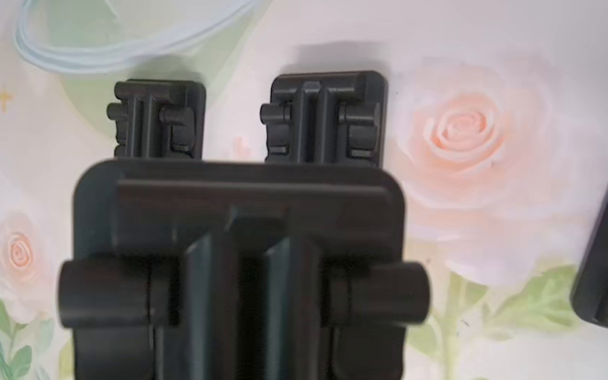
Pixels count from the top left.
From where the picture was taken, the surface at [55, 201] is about 389 millimeters away.
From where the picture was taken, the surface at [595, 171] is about 250 millimeters away.
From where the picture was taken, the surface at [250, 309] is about 83 millimeters away.
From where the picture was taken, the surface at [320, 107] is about 270 millimeters away.
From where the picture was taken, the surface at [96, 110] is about 366 millimeters away.
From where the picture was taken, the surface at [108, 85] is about 360 millimeters away.
